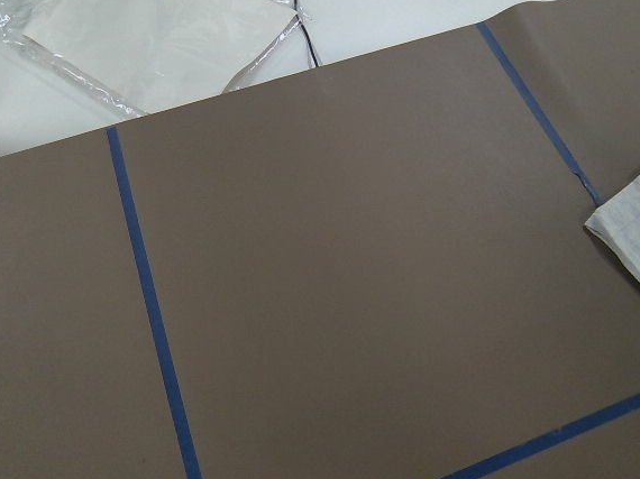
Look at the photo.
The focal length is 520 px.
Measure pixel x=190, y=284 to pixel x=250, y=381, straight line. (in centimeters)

9.8

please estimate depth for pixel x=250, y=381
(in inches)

16.2

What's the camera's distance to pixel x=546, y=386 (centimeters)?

40.5

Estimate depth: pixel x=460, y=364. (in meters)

0.413

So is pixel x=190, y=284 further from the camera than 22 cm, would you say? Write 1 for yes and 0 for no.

1

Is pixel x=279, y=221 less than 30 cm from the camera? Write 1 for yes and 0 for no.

0

